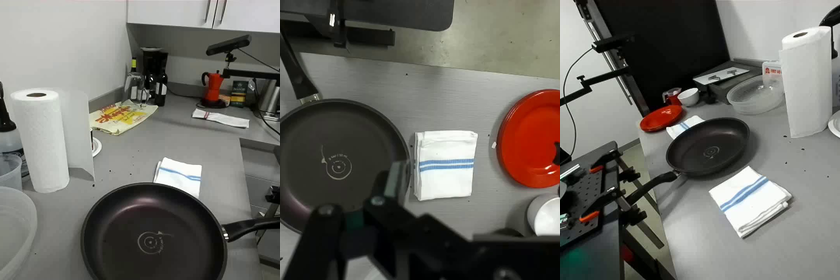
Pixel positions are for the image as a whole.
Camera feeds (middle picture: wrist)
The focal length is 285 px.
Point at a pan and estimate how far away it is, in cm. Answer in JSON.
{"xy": [334, 140], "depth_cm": 62.9}
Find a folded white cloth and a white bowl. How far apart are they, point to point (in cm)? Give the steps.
Folded white cloth: at (447, 167), depth: about 68.4 cm
White bowl: at (554, 216), depth: about 74.9 cm
Difference in the image plane: about 31.4 cm
Depth difference = 74.9 - 68.4 = 6.5 cm
Straight-line distance = sqrt(difference in the image plane^2 + depth difference^2) = sqrt(31.4^2 + 6.5^2) = 32.1 cm
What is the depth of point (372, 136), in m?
0.641
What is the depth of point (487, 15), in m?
1.501
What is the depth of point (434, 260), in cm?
8.3
